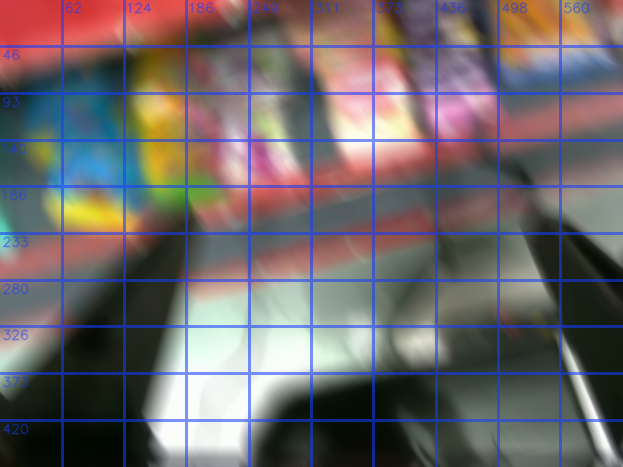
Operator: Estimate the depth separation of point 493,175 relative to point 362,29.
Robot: 39.0 cm
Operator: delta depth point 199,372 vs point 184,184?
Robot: 45.3 cm
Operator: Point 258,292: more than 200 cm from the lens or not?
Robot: No
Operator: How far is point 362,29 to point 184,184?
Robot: 33.5 cm
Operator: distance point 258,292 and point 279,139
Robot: 54.9 cm
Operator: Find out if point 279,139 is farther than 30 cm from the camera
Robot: Yes
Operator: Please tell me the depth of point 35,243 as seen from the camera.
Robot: 59.4 cm
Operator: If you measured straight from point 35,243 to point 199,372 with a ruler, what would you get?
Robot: 57.1 cm
